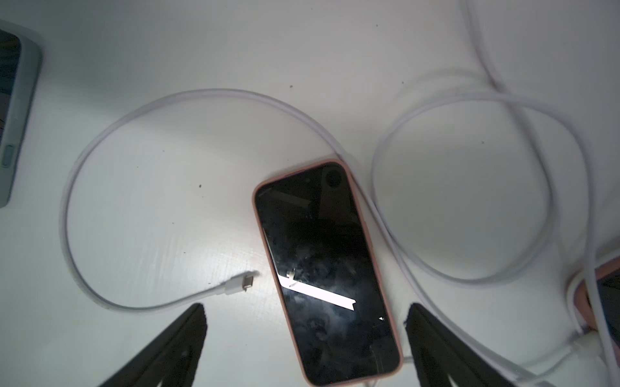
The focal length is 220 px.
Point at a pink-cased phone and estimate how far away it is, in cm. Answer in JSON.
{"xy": [322, 268], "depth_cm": 15.9}
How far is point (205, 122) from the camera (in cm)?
17.6
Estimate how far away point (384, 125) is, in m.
0.159
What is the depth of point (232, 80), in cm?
17.3
